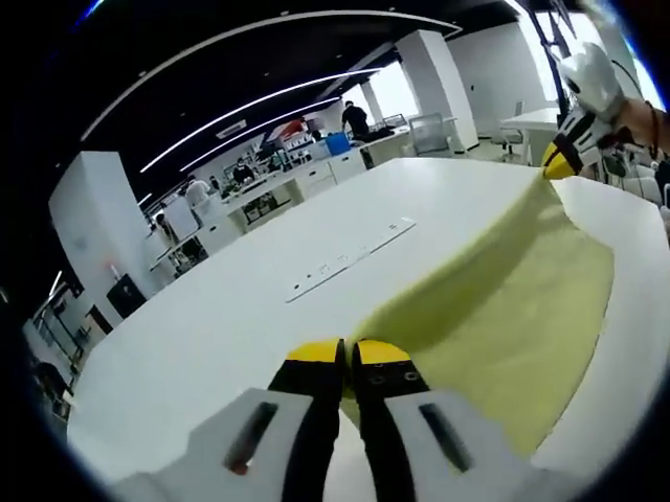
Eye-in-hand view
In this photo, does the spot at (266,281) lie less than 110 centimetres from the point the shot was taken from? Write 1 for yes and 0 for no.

1

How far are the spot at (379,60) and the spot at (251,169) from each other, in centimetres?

453.8 centimetres

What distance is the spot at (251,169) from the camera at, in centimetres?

520.9 centimetres

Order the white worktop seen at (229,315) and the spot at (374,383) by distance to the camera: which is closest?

the spot at (374,383)

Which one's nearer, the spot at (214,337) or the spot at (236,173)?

the spot at (214,337)

